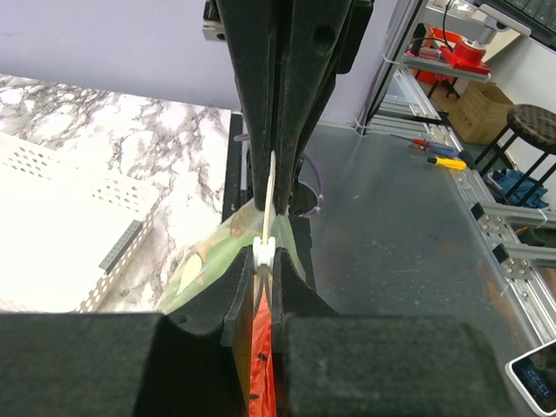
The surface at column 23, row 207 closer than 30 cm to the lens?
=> nope
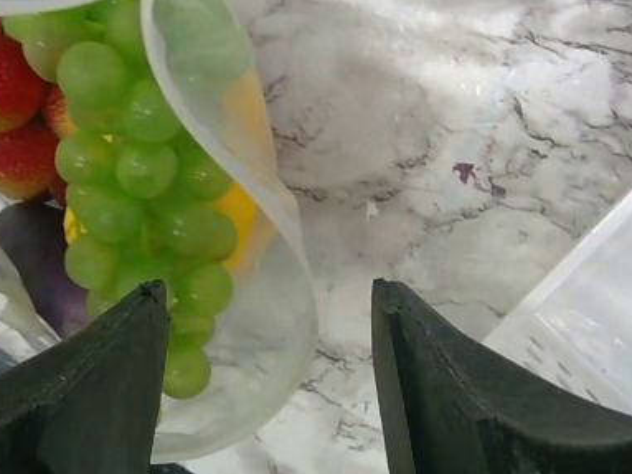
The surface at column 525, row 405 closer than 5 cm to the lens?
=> nope
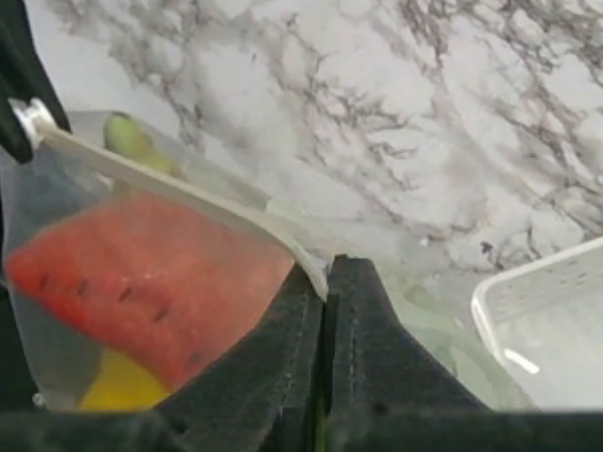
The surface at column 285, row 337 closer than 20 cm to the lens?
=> yep
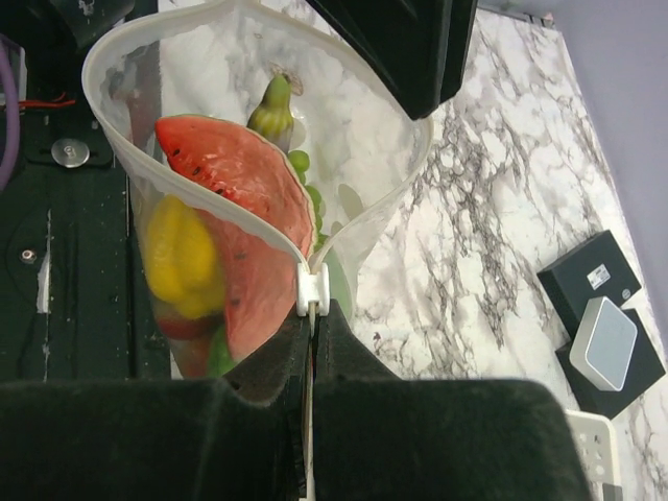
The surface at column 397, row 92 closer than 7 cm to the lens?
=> nope
